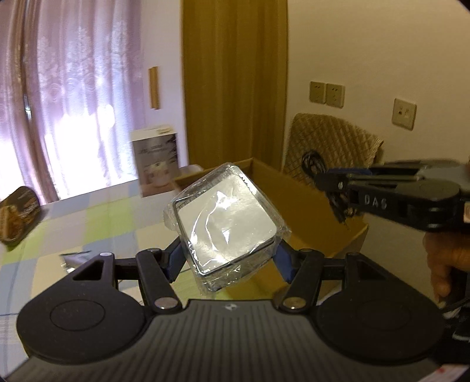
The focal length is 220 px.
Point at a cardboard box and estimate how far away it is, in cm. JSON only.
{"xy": [155, 153], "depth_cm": 58.4}
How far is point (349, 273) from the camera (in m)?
0.073
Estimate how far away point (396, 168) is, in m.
0.166
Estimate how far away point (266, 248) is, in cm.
12.7
